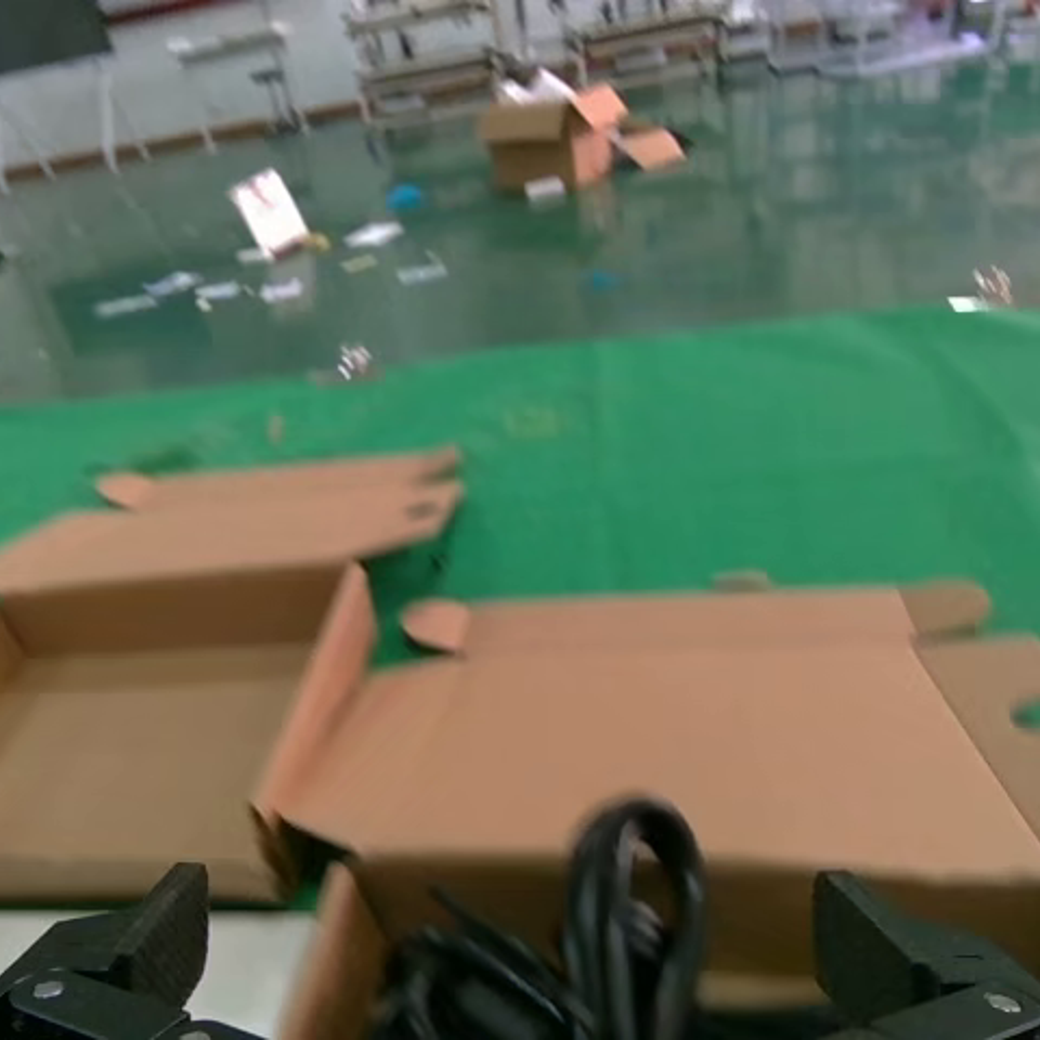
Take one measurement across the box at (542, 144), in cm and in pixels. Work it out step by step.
True size ≈ 59.9 cm
Endpoints: (490, 154), (609, 132)
Apparent size = √((609 − 490)² + (154 − 132)²) = 121 px
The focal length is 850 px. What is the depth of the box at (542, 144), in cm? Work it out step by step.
Distance = focal length × true size ÷ apparent size = 850 × 59.9 ÷ 121 = 420.8 cm
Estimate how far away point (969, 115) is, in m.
4.390
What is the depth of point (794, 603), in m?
0.464
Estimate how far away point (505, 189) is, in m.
4.409
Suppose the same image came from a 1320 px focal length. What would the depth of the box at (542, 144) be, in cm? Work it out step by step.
Distance = focal length × true size ÷ apparent size = 1320 × 59.9 ÷ 121 = 653.5 cm
